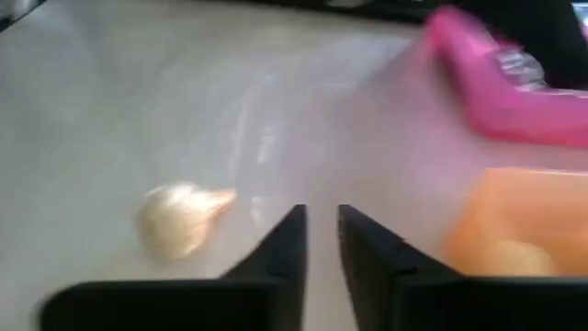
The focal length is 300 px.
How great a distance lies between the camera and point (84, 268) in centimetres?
19.1

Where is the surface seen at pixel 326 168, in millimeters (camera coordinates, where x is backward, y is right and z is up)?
(-266, 24, -2)

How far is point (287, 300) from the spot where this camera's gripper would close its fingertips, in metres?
0.06

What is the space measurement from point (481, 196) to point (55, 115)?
359 mm

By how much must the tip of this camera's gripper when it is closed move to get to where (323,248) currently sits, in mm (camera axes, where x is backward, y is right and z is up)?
(-108, 7, -41)

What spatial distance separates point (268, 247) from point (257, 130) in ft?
0.74

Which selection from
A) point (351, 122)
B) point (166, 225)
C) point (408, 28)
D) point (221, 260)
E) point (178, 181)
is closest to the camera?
point (166, 225)

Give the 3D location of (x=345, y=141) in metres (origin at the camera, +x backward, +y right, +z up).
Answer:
(-0.291, 0.045, 0.024)

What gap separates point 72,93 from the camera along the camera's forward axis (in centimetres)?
29.8

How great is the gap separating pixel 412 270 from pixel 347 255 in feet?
0.10

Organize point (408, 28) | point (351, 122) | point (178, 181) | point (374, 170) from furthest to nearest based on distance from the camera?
point (408, 28) > point (351, 122) > point (374, 170) > point (178, 181)

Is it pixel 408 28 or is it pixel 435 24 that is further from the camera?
pixel 408 28

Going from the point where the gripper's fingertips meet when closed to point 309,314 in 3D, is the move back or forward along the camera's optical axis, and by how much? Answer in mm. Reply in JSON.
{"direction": "forward", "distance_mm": 78}

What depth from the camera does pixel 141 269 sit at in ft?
0.64

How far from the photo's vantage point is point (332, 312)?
0.621 ft

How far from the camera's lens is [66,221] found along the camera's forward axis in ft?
0.69

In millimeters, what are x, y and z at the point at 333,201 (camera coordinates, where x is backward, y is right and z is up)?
(-244, 28, -29)

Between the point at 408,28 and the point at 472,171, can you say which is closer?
the point at 472,171

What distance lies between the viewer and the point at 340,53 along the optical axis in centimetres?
40.0

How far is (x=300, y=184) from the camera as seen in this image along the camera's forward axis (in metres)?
0.25

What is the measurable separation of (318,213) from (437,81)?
0.858 ft

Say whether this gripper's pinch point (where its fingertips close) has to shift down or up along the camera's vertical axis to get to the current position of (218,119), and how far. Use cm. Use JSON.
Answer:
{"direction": "up", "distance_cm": 6.5}

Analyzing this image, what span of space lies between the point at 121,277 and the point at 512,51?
40.9 cm

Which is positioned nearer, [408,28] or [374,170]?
[374,170]

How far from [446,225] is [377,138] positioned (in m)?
0.10

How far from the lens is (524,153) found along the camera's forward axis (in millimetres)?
304

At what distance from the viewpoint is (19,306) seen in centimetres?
17.4
